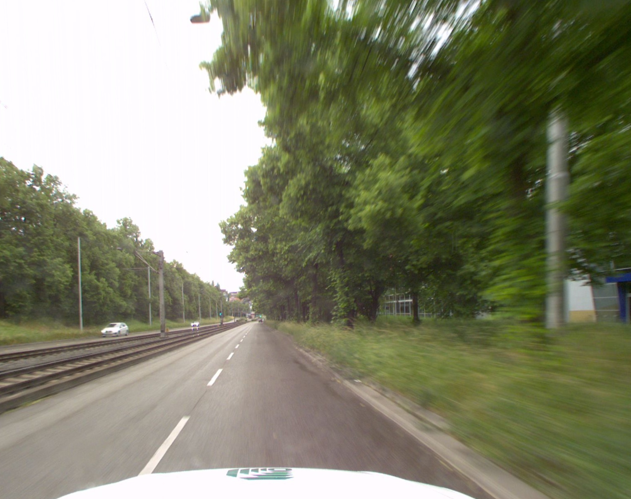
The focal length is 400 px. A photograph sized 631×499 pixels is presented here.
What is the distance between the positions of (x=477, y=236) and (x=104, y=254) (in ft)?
177

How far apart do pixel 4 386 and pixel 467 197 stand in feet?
33.6

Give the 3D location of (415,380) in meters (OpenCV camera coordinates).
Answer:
(1.46, 1.95, 6.09)

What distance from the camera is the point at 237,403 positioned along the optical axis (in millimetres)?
6820

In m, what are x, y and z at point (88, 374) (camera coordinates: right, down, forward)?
(-5.66, 2.99, 8.93)

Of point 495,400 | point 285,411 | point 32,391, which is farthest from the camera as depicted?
point 32,391

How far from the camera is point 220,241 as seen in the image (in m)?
26.5

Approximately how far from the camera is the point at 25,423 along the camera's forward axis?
512cm

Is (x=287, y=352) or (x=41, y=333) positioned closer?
(x=287, y=352)

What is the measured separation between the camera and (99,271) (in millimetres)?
49028

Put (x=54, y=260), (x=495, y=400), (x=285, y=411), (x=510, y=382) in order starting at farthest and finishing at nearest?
(x=54, y=260) > (x=285, y=411) > (x=510, y=382) > (x=495, y=400)

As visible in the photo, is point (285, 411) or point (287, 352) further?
point (287, 352)

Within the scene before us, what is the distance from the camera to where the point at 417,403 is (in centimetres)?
586

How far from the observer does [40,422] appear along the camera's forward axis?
5204 mm

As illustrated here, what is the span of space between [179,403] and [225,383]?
7.55 ft

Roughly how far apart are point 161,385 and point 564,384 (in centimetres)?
746

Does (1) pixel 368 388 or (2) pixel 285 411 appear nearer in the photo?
(2) pixel 285 411

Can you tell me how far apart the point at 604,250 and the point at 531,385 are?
13.3m

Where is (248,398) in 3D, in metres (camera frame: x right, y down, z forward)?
(-1.28, 2.78, 7.21)

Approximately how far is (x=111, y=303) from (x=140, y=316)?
744 inches

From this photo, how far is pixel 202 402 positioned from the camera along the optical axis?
668 centimetres

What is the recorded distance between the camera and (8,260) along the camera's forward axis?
32.1 metres

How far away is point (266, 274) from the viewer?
34.2m
